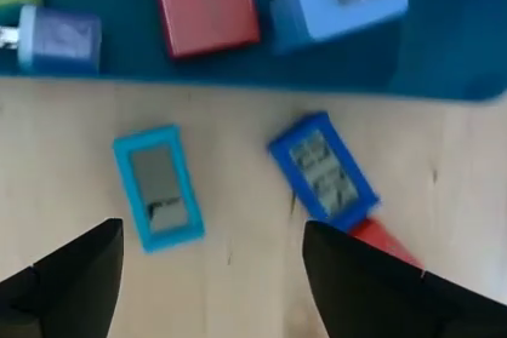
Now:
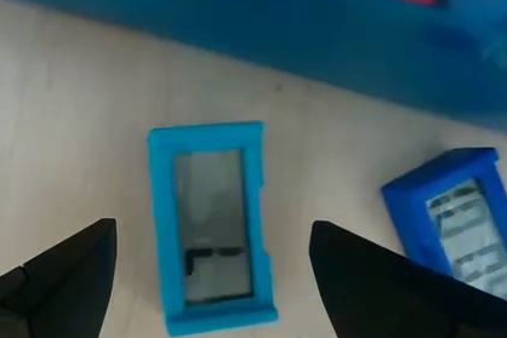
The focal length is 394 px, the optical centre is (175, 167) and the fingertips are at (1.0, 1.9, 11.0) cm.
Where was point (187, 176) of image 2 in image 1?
[138, 163]
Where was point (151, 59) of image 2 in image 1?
[105, 95]
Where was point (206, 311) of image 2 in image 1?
[164, 237]
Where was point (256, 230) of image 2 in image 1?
[184, 187]
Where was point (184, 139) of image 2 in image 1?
[133, 143]
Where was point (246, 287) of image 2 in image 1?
[185, 220]
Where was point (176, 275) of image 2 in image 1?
[144, 220]
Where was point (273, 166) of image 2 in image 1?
[193, 146]
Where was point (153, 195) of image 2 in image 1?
[122, 178]
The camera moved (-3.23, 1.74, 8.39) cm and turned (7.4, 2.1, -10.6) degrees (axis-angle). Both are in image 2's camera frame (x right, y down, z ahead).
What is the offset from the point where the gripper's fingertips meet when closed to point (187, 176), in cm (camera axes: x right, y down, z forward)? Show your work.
In image 1: (138, 163)
Lens distortion: small
Without the rotation = (138, 163) rotated by (-7.4, -2.1, 10.6) degrees = (120, 206)
Disparity in x = 120 - 187 = -67 px
Pixels from centre = 120 - 175 = -55 px
Depth = (focal length * move right - pixels from centre * move ahead) / disparity = (394 * (-3.23) - (-55) * 8.39) / (-67) = (-1272.62 - (-461.45)) / (-67) = -811.17 / (-67) = 12.1 cm
Right of the camera = (x - centre x) * depth / focal length = (187 - 175) * 12.1 / 394 = 0.4 cm
Down from the camera = (y - centre y) * depth / focal length = (176 - 167) * 12.1 / 394 = 0.3 cm
Offset = (right, down, depth) - fingertips = (0.4, 0.3, 12.1) - (1.0, 1.9, 11.0) = (-0.6, -1.6, 1.1) cm
Between the fingers? no
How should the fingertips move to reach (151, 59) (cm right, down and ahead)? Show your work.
In image 1: (105, 95)
Lens distortion: small
Without the rotation = (105, 95) rotated by (-7.4, -2.1, 10.6) degrees = (101, 133)
Disparity in y = 133 - 59 = 74 px
Pixels from centre = 133 - 167 = -34 px
Depth = (focal length * move down - pixels from centre * move ahead) / disparity = (394 * 1.74 - (-34) * 8.39) / 74 = (685.56 - (-285.26)) / 74 = 970.82 / 74 = 13.1 cm
Right of the camera = (x - centre x) * depth / focal length = (151 - 175) * 13.1 / 394 = -0.8 cm
Down from the camera = (y - centre y) * depth / focal length = (59 - 167) * 13.1 / 394 = -3.6 cm
Offset = (right, down, depth) - fingertips = (-0.8, -3.6, 13.1) - (1.0, 1.9, 11.0) = (-1.8, -5.5, 2.1) cm
Between the fingers? no
